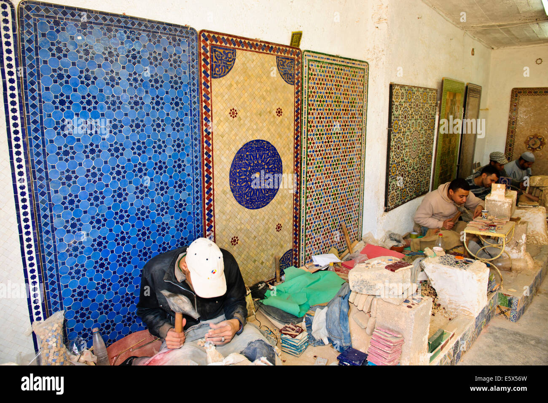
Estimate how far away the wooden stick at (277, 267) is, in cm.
394.3
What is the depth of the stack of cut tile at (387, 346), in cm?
274.4
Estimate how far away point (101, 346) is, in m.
2.639
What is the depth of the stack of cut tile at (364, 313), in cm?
303.1
